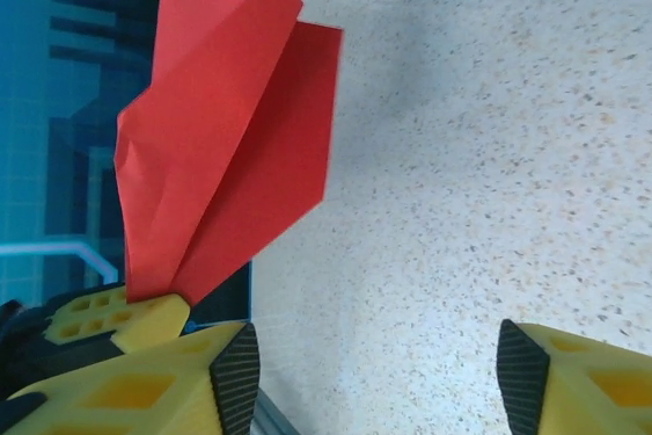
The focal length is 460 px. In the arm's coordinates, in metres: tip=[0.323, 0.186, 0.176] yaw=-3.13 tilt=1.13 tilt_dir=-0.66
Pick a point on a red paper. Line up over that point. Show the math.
Red paper: at (222, 147)
Spot straight below the gripper: right of the picture
Error right in the picture ~ -0.133 m
Error up in the picture ~ 0.065 m
Picture right, in the arm's axes = (cos(yaw), sin(yaw)) = (cos(-3.13), sin(-3.13)) = (-1.000, -0.012)
Picture up, in the arm's axes = (-sin(yaw), cos(yaw)) = (0.012, -1.000)
Move = error right * picture right + error up * picture up = -0.133 * (-1.000, -0.012) + 0.065 * (0.012, -1.000) = (0.134, -0.063) m
Target = tip + move = (0.323, 0.186) + (0.134, -0.063) = (0.457, 0.123) m
Distance to move = sqrt(0.134**2 + (-0.063)**2) = 0.148 m
Lined up already (within 0.02 m)? 0.148 >= 0.02, so no
